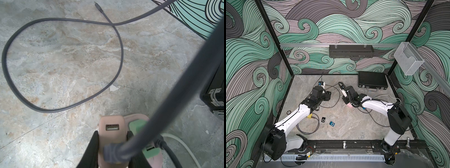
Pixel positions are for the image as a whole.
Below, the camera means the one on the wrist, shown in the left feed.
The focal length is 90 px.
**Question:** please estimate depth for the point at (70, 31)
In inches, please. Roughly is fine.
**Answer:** About 9 inches.

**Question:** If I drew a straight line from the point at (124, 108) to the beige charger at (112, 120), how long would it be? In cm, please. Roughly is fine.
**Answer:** About 13 centimetres.

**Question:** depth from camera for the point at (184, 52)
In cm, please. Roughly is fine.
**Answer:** About 29 centimetres.

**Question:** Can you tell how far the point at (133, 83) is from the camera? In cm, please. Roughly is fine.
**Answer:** About 23 centimetres.

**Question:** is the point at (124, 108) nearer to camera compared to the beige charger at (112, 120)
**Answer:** No.

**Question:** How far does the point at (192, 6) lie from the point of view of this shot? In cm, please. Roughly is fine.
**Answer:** About 30 centimetres.

